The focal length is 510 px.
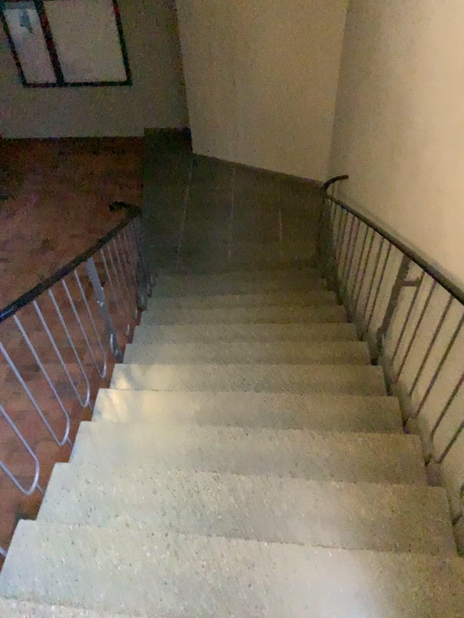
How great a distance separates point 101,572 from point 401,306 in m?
1.86

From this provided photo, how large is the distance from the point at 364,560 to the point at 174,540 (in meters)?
0.66

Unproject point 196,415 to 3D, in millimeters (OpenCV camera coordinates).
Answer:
(-183, 586, 2672)

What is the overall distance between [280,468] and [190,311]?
6.94 ft

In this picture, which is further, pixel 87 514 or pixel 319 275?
pixel 319 275

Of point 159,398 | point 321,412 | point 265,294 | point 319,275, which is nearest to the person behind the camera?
point 321,412

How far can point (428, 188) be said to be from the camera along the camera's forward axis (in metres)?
2.57

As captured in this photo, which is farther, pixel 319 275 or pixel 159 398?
pixel 319 275

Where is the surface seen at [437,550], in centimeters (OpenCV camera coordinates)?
(72, 86, 179)

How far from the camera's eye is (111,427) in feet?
8.50

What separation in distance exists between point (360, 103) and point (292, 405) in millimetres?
2723

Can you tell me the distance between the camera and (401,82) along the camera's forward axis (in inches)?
119

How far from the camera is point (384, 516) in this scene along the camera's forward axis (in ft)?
6.45

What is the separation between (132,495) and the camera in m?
2.08

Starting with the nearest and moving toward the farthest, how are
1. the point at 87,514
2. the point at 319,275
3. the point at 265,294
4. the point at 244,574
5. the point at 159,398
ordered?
the point at 244,574 → the point at 87,514 → the point at 159,398 → the point at 265,294 → the point at 319,275

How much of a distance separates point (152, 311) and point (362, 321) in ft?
5.50

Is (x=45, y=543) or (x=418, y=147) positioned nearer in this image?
(x=45, y=543)

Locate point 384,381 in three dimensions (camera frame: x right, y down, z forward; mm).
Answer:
(893, 460, 2996)

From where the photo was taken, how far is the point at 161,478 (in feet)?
7.15

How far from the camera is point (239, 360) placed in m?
3.32

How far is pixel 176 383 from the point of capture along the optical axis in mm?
3035

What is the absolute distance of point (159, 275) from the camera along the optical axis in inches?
195

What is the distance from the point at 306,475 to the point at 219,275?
2.96m
